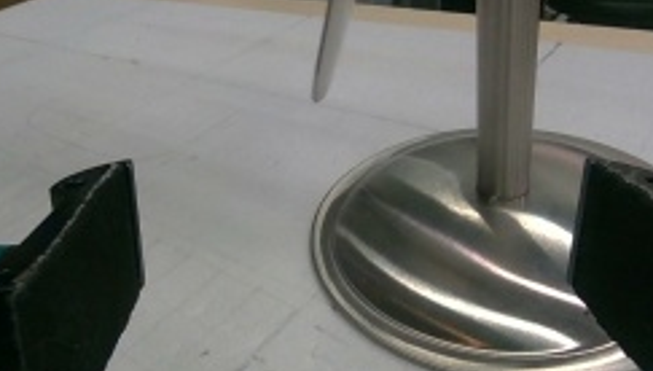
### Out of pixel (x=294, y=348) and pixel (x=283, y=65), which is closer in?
pixel (x=294, y=348)

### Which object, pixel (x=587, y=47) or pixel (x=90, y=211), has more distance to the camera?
pixel (x=587, y=47)

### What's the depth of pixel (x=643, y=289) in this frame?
around 8.3 centimetres

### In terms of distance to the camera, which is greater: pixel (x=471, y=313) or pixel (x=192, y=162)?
pixel (x=192, y=162)

